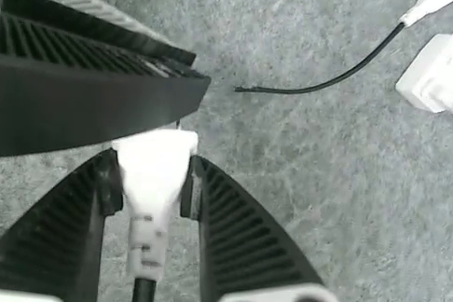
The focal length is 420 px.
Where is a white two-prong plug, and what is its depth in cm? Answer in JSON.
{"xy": [430, 83], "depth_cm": 29.2}
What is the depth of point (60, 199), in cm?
10.7
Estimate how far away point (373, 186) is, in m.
0.319
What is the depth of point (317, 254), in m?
0.316
